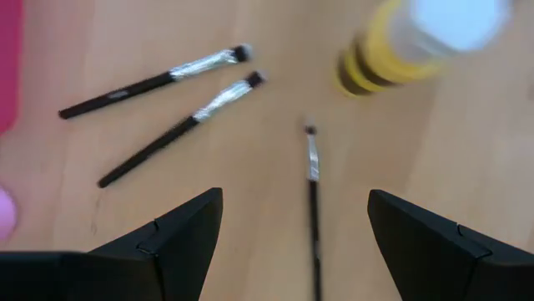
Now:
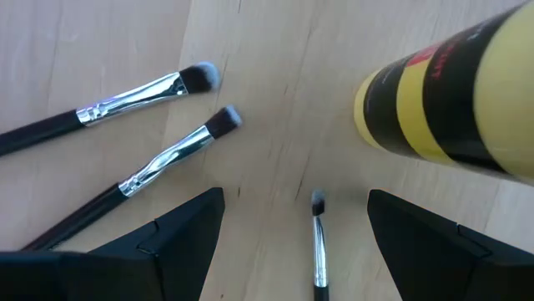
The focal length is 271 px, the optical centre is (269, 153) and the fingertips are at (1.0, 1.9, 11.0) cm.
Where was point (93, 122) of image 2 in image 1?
[179, 78]
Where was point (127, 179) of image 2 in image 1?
[197, 111]
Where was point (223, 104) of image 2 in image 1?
[254, 69]
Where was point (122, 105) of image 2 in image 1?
[196, 68]
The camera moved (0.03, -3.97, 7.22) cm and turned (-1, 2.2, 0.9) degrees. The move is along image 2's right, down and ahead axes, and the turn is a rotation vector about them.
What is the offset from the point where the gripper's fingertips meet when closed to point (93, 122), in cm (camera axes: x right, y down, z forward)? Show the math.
In image 1: (179, 78)
Lens distortion: small
Without the rotation = (179, 78) rotated by (1, -2.2, -0.9) degrees = (166, 73)
Shift in x = 166 - 93 = 73 px
Pixels from centre = 166 - 269 = -103 px
Depth = (focal length * move right - pixels from centre * move ahead) / shift = (271 * 0.03 - (-103) * 7.22) / 73 = (8.13 - (-743.66)) / 73 = 751.79 / 73 = 10.3 cm
Right of the camera = (x - centre x) * depth / focal length = (93 - 269) * 10.3 / 271 = -6.7 cm
Down from the camera = (y - centre y) * depth / focal length = (122 - 153) * 10.3 / 271 = -1.2 cm
Offset = (right, down, depth) - fingertips = (-6.7, -1.2, 10.3) - (1.0, 1.9, 11.0) = (-7.7, -3.1, -0.7) cm
Would closing now pinch that exact spot? no
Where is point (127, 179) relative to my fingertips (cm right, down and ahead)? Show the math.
In image 1: (197, 111)
Lens distortion: small
Without the rotation = (197, 111) rotated by (1, -2.2, -0.9) degrees = (185, 107)
Shift in y = 107 - 179 = -72 px
Pixels from centre = 107 - 153 = -46 px
Depth = (focal length * move down - pixels from centre * move ahead) / shift = (271 * (-3.97) - (-46) * 7.22) / (-72) = (-1075.87 - (-332.12)) / (-72) = -743.75 / (-72) = 10.3 cm
Right of the camera = (x - centre x) * depth / focal length = (127 - 269) * 10.3 / 271 = -5.4 cm
Down from the camera = (y - centre y) * depth / focal length = (179 - 153) * 10.3 / 271 = 1.0 cm
Offset = (right, down, depth) - fingertips = (-5.4, 1.0, 10.3) - (1.0, 1.9, 11.0) = (-6.4, -0.9, -0.7) cm
Would closing now pinch that exact spot? no
